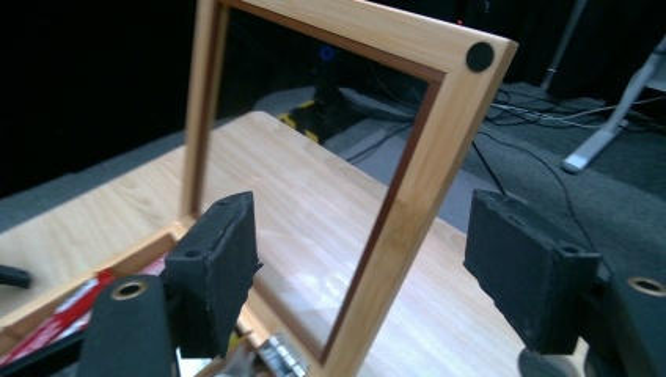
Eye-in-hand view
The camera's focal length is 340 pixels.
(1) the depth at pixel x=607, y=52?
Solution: 1.600 m
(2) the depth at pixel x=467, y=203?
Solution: 1.320 m
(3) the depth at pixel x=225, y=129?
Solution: 0.276 m
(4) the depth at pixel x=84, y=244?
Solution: 0.415 m
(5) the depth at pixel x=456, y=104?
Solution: 0.139 m
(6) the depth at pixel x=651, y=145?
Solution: 1.518 m
